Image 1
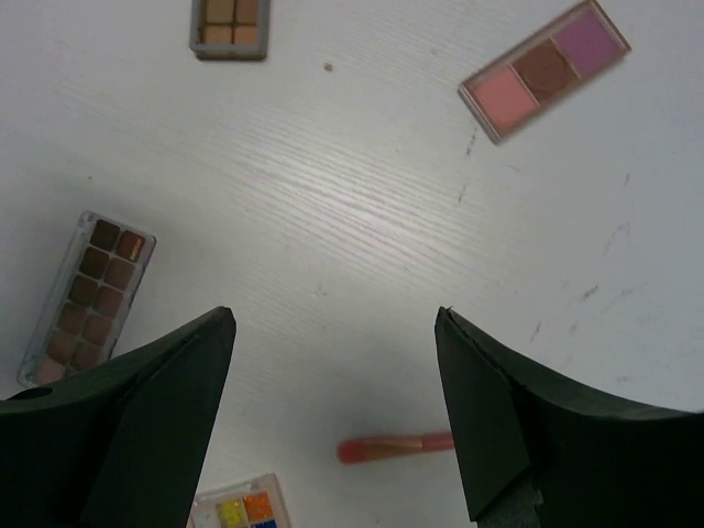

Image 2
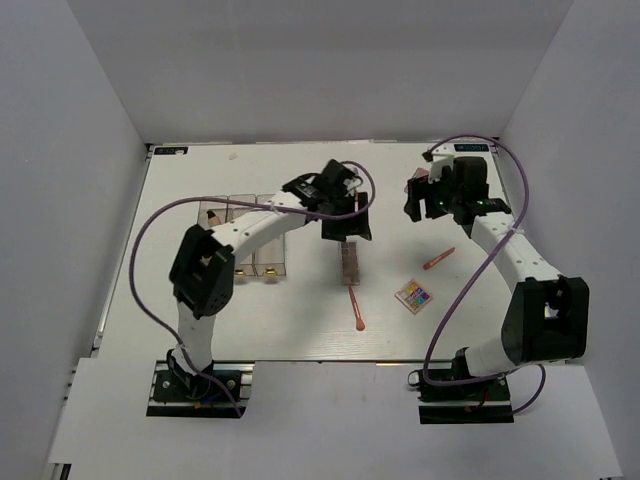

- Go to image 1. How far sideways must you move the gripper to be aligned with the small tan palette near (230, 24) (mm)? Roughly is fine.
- 80 millimetres to the left
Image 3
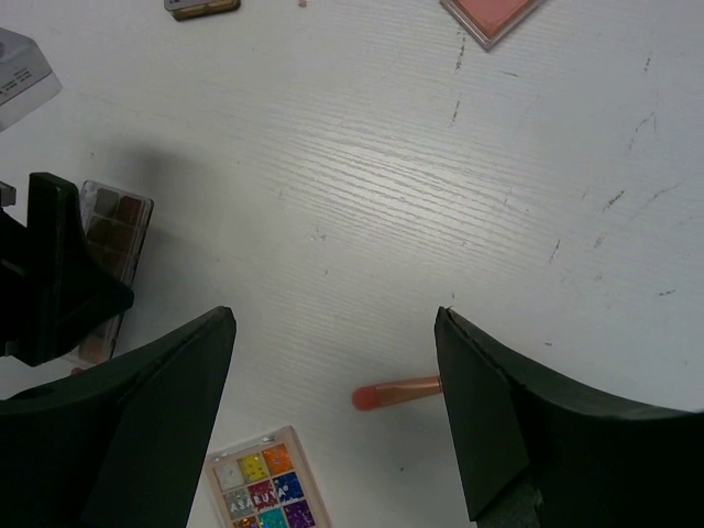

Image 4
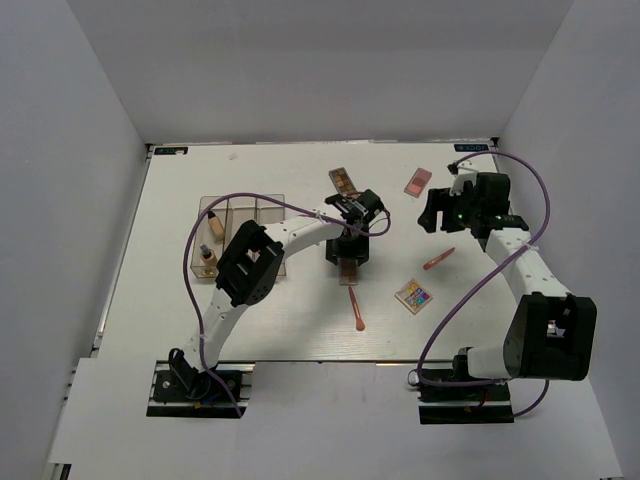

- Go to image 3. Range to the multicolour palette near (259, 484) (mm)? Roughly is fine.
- ~286 millimetres
